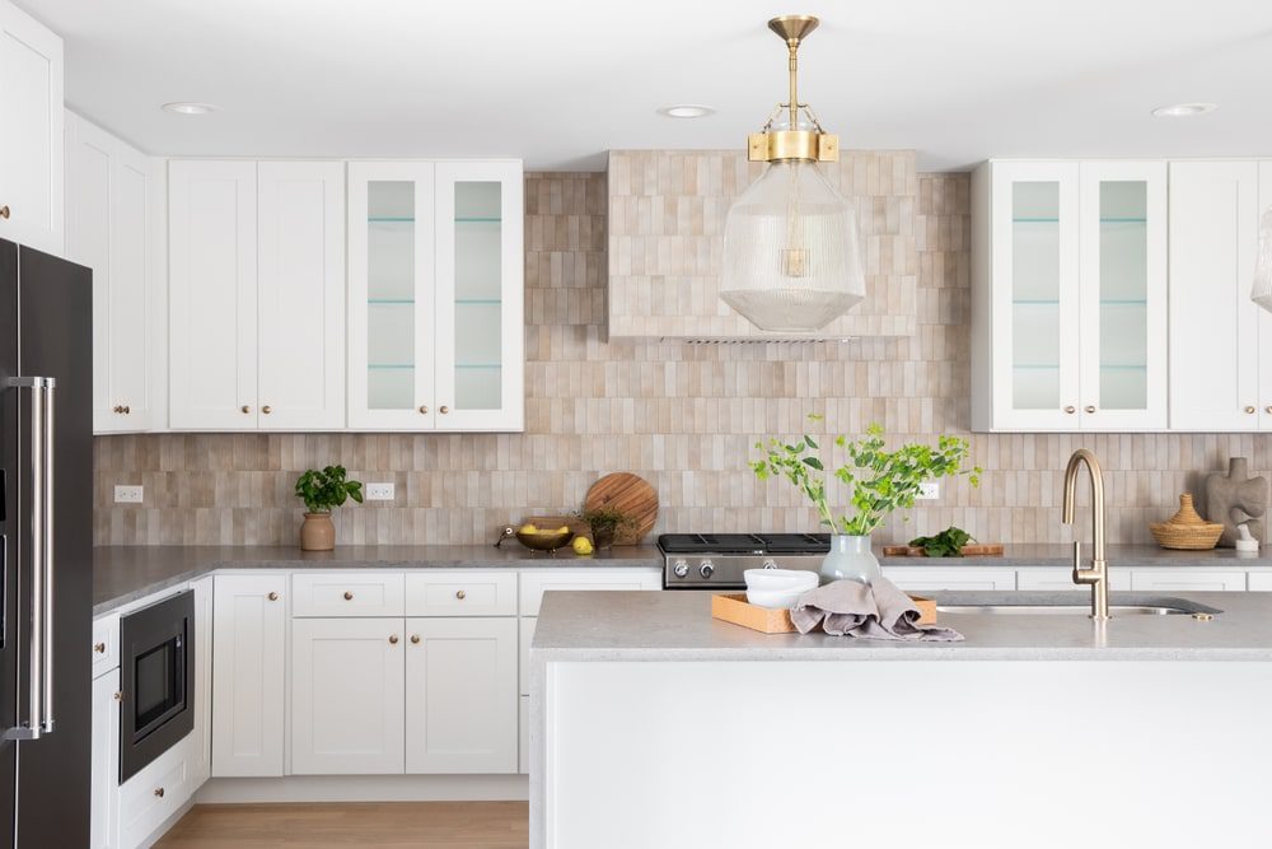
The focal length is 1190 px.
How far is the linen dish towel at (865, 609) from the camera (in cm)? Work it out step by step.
Endpoints: (792, 625), (961, 634)
Physical size ~ 37.4 cm
Apparent size = sqrt((961 - 792)**2 + (634 - 625)**2) = 169 px
Distance from the camera = focal length * physical size / apparent size = 1190 * 37.4 / 169 = 263.3 cm
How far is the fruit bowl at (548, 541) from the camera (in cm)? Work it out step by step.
Endpoints: (516, 538), (575, 535)
Physical size ~ 23.3 cm
Apparent size = sqrt((575 - 516)**2 + (538 - 535)**2) = 59 px
Distance from the camera = focal length * physical size / apparent size = 1190 * 23.3 / 59 = 469.9 cm
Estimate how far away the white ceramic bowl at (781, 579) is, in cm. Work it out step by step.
Endpoints: (743, 578), (819, 578)
Physical size ~ 17.5 cm
Apparent size = 819 - 743 = 76 px
Distance from the camera = focal length * physical size / apparent size = 1190 * 17.5 / 76 = 274.0 cm
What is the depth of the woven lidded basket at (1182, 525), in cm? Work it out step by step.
Endpoints: (1179, 498), (1220, 540)
Physical size ~ 23.5 cm
Apparent size = sqrt((1220 - 1179)**2 + (540 - 498)**2) = 59 px
Distance from the camera = focal length * physical size / apparent size = 1190 * 23.5 / 59 = 474.0 cm
